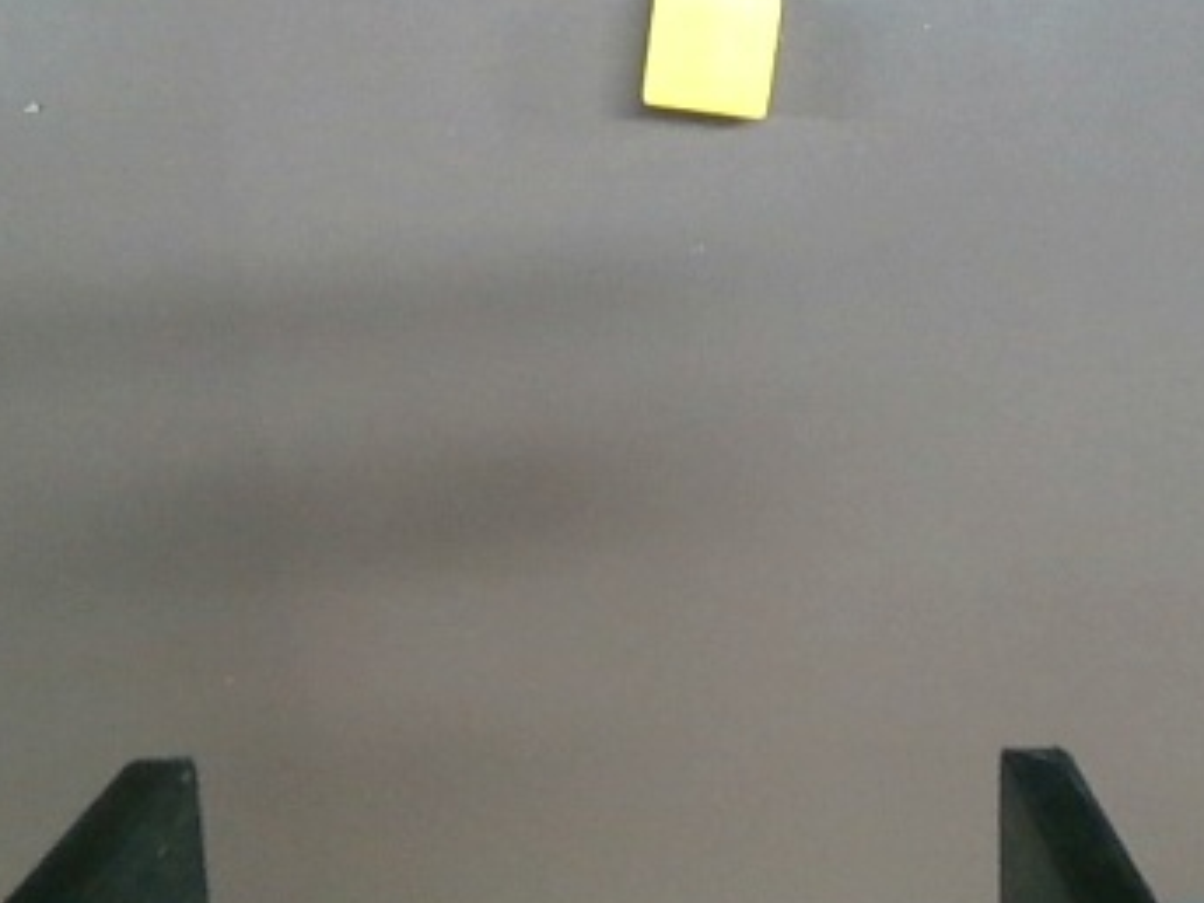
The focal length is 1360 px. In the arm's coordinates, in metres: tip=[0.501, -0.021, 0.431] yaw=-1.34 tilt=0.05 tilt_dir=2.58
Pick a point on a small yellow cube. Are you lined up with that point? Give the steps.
Small yellow cube: at (708, 64)
Where the gripper would land: (696, 262)
Error right in the picture ≈ 0.007 m
Error up in the picture ≈ 0.087 m
Picture right, in the arm's axes = (cos(yaw), sin(yaw)) = (cos(-1.34), sin(-1.34)) = (0.229, -0.973)
Picture up, in the arm's axes = (-sin(yaw), cos(yaw)) = (0.973, 0.229)
Move = error right × picture right + error up × picture up = 0.007 × (0.229, -0.973) + 0.087 × (0.973, 0.229) = (0.086, 0.013) m
New position = tip + move = (0.501, -0.021) + (0.086, 0.013) = (0.587, -0.008) m
Distance to move = √(0.086² + 0.013²) = 0.087 m
Lined up (within 0.02 m)? 0.087 ≥ 0.02, so no
